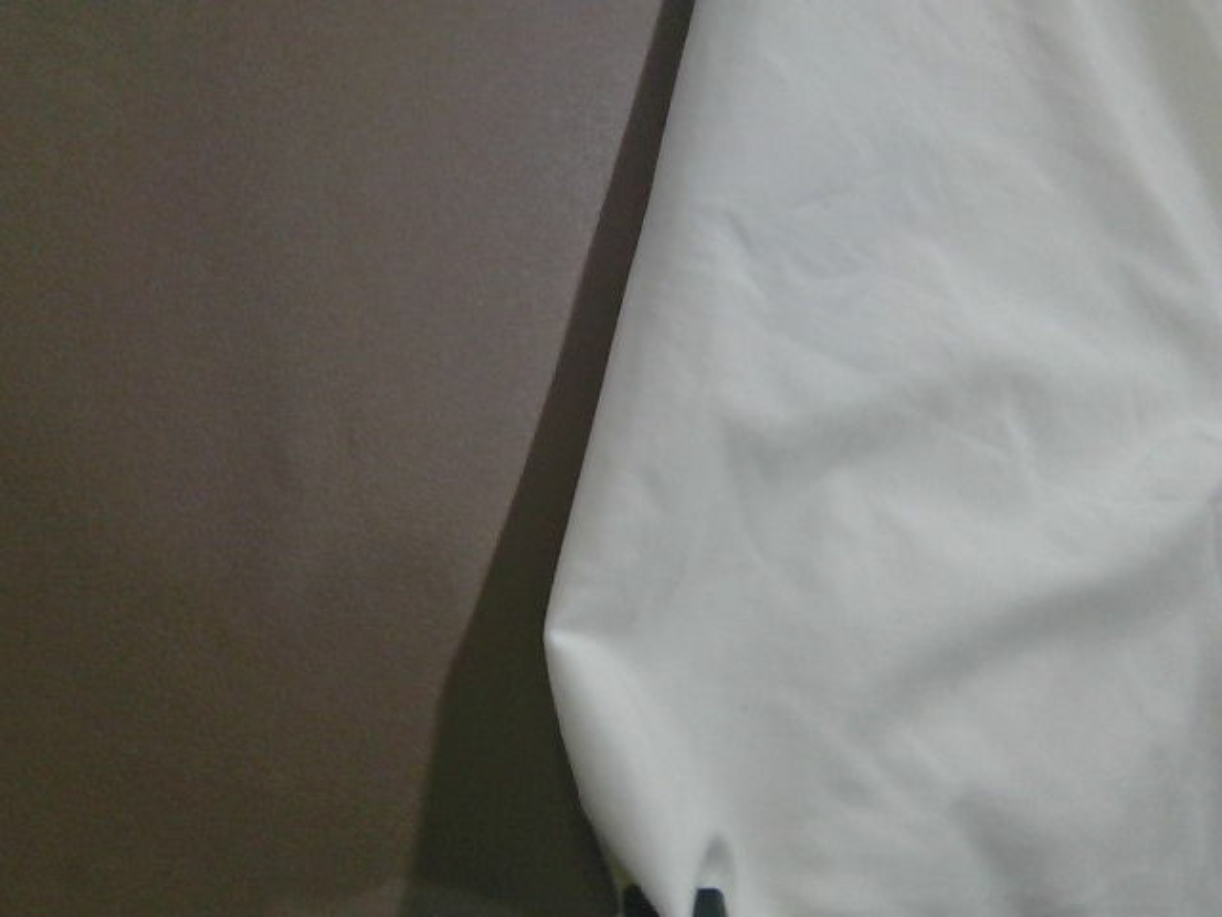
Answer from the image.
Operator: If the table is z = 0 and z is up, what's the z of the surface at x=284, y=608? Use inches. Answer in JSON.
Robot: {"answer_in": 0.0}
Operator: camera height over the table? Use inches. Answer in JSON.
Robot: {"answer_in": 6.3}
